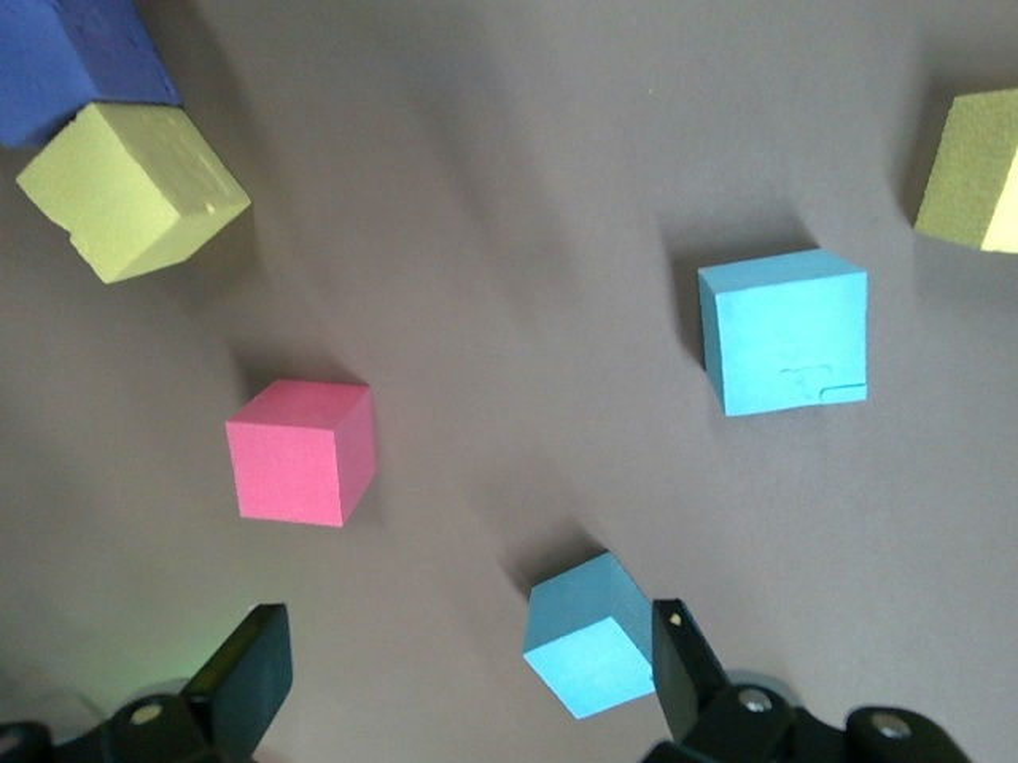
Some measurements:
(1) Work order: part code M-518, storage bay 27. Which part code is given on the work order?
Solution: Part code M-518
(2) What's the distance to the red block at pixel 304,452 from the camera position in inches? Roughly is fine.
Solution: ~13 in.
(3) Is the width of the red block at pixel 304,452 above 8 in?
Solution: No.
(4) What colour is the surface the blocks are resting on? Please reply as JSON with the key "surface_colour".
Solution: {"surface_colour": "grey"}
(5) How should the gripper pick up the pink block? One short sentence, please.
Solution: Line the fingers up with two opposite sides of the pink block and close them gently before lifting.
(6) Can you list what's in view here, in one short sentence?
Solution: Several coloured blocks lie on a grey surface, with two black gripper fingers at the bottom edge.
